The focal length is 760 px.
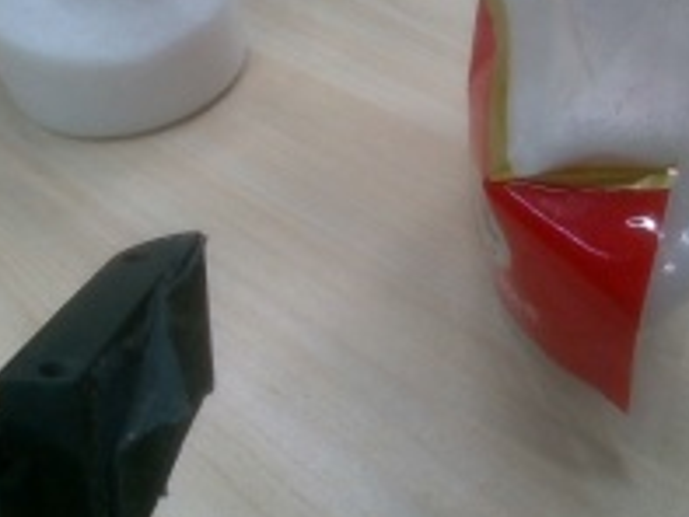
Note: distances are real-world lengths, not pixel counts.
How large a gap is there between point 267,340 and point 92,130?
0.10 metres

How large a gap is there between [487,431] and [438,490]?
1.7cm

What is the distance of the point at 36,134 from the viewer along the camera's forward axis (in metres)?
0.25

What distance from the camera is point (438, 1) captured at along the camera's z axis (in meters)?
0.28

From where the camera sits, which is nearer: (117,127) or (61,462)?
(61,462)

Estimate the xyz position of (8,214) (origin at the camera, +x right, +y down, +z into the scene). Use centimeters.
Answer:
(-9.5, -1.3, 22.2)

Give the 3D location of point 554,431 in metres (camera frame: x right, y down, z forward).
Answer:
(0.044, 0.036, 0.159)

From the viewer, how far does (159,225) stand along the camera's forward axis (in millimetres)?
213

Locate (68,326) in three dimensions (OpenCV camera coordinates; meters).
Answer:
(-0.024, 0.006, 0.067)

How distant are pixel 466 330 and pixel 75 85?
13.3 centimetres

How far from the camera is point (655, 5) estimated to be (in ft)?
0.33

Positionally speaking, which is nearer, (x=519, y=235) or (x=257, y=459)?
(x=519, y=235)

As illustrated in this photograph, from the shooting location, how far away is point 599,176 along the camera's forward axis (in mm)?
120

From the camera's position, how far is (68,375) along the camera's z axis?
59 millimetres

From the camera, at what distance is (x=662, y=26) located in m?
0.10

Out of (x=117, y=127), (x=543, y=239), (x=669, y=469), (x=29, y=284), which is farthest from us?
(x=117, y=127)

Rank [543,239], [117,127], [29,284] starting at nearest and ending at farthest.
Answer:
[543,239] < [29,284] < [117,127]

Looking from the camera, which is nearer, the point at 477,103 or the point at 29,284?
the point at 477,103

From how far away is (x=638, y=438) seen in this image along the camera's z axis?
6.16 inches

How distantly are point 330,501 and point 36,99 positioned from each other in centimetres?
15.3

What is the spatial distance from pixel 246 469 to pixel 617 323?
8.2cm

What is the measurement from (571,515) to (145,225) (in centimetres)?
13.3

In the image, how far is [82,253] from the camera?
20.8 centimetres
